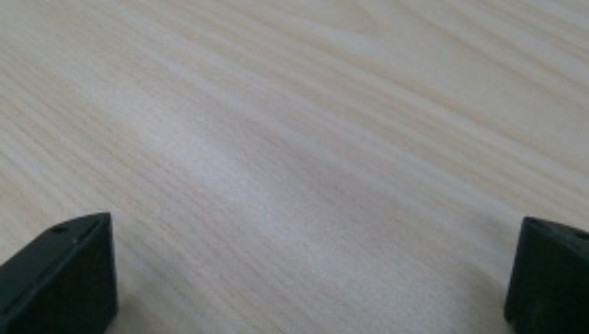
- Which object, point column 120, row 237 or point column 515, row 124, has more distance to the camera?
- The farther one is point column 515, row 124.
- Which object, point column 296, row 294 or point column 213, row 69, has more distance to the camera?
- The farther one is point column 213, row 69.
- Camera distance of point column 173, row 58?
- It's about 13.5 cm away.
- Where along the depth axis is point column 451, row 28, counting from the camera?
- Maybe 14.7 cm.
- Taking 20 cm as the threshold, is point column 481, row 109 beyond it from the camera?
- No.
